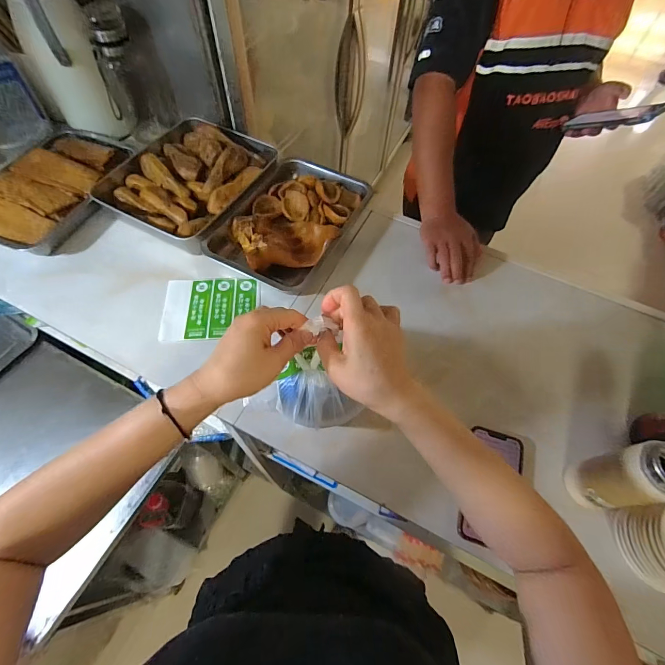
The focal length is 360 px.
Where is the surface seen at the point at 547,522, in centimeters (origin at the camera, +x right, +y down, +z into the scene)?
(17.9, 15.9, 30.0)

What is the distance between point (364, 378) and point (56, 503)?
0.846ft

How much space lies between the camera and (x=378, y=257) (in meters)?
0.644

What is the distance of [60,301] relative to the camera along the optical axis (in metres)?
0.601

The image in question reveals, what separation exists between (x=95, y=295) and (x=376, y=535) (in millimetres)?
997

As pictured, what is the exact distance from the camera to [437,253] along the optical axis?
0.634 metres

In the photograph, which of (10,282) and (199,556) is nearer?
(10,282)

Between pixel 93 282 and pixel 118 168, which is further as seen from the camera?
pixel 118 168

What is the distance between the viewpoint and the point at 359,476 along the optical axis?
47.9cm

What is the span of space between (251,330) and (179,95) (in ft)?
2.362

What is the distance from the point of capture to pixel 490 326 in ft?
1.981

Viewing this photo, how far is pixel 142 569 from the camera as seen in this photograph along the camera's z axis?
1.031 meters

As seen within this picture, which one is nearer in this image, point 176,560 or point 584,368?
point 584,368

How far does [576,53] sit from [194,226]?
79.6 cm

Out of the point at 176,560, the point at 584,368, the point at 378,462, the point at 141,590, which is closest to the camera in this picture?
the point at 378,462

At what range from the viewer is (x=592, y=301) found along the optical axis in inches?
24.39

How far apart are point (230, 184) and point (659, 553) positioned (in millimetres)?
803

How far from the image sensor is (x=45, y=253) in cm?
62.9

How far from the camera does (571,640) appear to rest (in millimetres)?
246

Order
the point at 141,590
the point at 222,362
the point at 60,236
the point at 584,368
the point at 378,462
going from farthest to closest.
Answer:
the point at 141,590, the point at 60,236, the point at 584,368, the point at 378,462, the point at 222,362

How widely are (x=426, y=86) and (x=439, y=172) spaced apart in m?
0.145

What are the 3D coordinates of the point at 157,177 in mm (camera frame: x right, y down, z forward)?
(-325, -288, 667)

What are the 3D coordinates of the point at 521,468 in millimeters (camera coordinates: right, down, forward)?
(255, 183, 484)
